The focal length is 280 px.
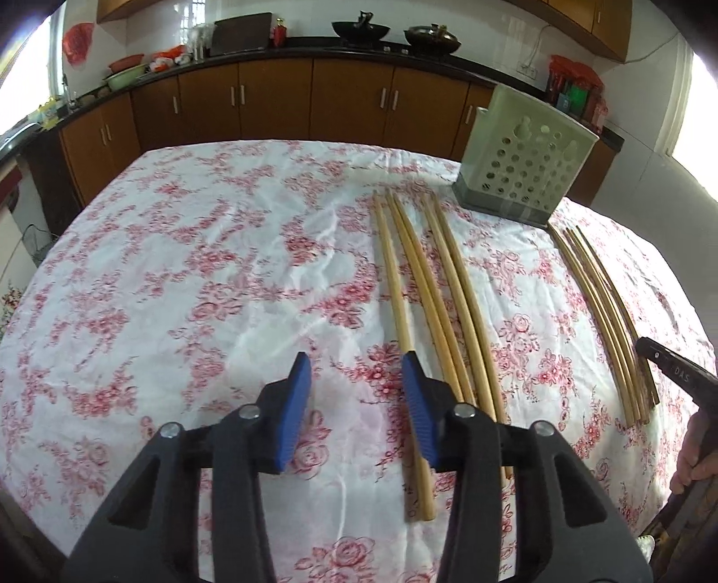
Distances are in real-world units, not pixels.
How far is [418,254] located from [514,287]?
0.09 m

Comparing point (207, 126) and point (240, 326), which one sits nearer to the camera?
point (240, 326)

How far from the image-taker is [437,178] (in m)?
0.32

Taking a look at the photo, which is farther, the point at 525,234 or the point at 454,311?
the point at 525,234

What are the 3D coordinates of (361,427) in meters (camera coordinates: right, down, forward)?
(0.002, 0.068, 0.129)

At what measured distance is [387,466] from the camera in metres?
0.12

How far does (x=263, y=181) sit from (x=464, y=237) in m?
0.21

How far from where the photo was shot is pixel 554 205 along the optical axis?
259 mm

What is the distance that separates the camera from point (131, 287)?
0.16 meters

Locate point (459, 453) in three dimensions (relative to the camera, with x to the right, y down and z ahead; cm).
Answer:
(2.8, 4.5, 6.3)

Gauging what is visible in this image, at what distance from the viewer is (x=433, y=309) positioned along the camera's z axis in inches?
6.94

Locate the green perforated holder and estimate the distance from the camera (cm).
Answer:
(525, 175), 23.6 cm

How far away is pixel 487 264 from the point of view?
220 mm

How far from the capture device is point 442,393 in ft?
0.29

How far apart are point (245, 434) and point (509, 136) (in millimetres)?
296

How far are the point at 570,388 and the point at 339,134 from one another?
1444 millimetres

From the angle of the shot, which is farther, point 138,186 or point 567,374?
point 138,186

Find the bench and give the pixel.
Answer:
(180,269)

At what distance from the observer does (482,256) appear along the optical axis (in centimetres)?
22.7
